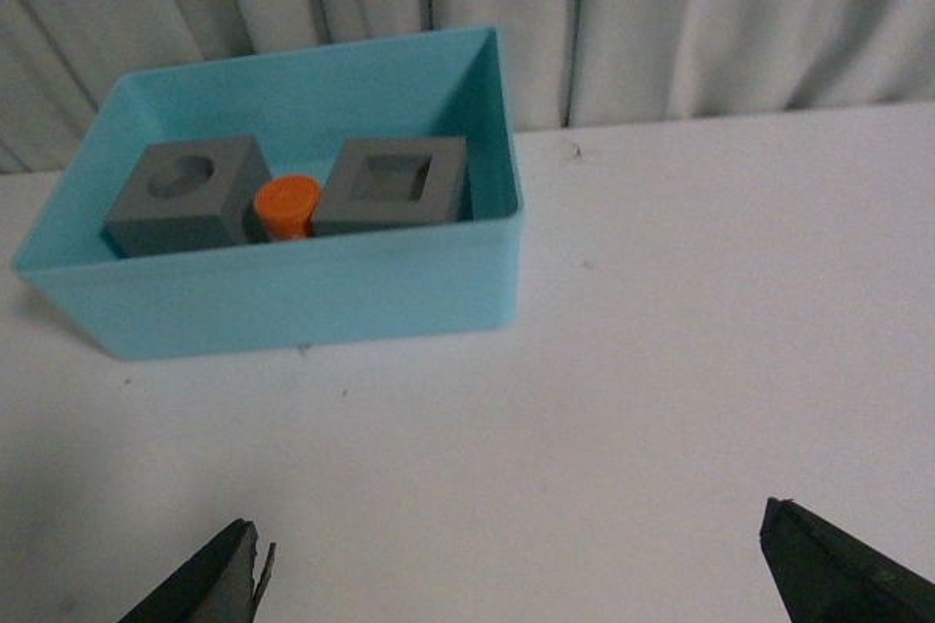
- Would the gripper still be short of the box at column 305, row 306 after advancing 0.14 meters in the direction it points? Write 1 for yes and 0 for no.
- 1
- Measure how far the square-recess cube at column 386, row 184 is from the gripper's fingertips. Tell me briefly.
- 0.365 meters from the fingertips.
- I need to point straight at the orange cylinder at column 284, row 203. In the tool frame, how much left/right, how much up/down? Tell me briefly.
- The gripper should go 0.108 meters left and 0.034 meters down.
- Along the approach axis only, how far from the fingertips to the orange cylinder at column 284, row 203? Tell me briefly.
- About 0.341 meters.
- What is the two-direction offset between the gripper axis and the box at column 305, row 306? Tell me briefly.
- The gripper should go 0.093 meters left and 0.091 meters down.
